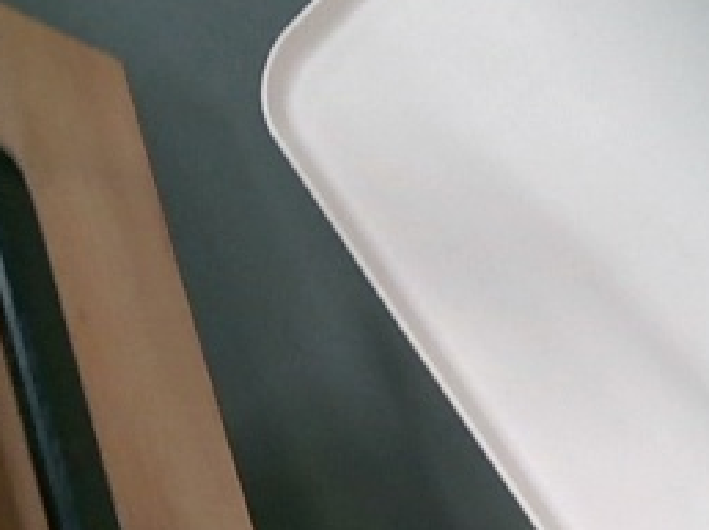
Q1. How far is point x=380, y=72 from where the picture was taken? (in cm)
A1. 48.0

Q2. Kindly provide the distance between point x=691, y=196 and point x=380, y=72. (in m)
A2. 0.149

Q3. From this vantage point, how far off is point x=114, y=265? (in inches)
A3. 11.4

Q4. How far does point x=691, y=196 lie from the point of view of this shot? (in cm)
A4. 40.8

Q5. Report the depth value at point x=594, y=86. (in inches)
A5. 17.0

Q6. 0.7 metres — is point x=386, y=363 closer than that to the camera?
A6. Yes

